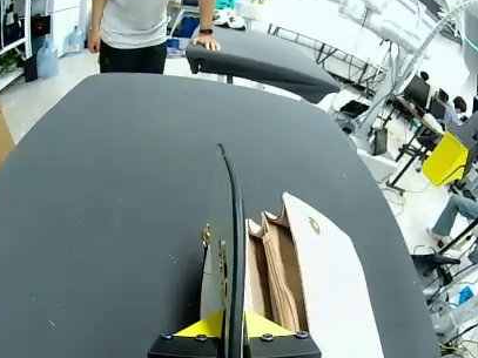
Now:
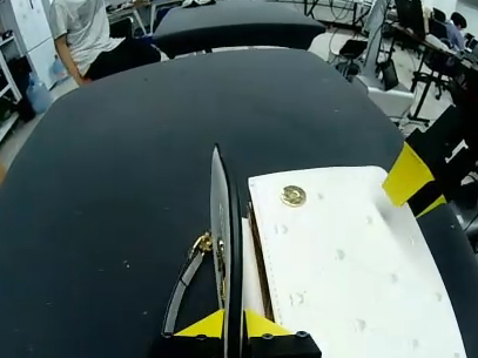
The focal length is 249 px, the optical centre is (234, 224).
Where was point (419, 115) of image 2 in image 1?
[397, 184]
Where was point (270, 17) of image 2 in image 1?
[293, 62]
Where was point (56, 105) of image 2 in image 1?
[86, 82]
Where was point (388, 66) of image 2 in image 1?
[381, 133]
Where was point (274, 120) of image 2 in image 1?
[294, 170]
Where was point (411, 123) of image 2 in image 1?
[387, 190]
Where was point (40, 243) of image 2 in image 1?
[67, 217]
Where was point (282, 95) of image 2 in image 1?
[301, 149]
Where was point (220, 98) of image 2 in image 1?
[251, 135]
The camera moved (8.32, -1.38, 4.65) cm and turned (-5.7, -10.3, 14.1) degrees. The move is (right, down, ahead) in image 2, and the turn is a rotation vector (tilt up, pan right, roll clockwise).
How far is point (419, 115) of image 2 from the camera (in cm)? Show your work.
In image 1: (397, 184)
Lens distortion: too large to triangulate
Depth: about 165.3 cm
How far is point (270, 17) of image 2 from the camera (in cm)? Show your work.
In image 1: (293, 62)
Lens distortion: too large to triangulate
Depth: about 81.3 cm
